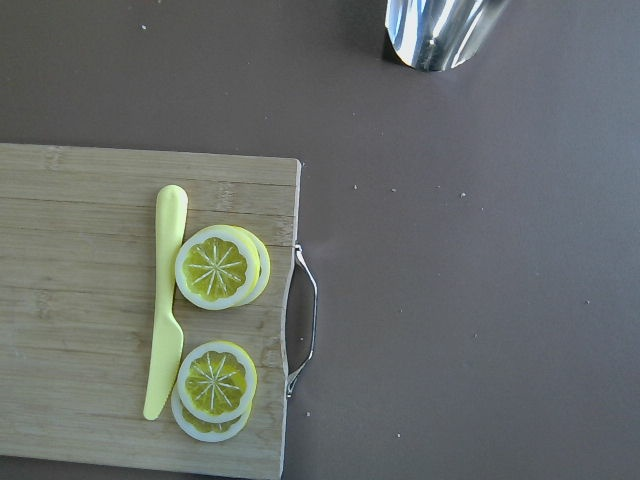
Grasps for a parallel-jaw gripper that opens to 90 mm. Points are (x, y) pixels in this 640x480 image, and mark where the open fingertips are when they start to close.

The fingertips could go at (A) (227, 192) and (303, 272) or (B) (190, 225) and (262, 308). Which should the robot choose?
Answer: B

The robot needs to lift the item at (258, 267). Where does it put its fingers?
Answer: [[210, 211], [237, 321]]

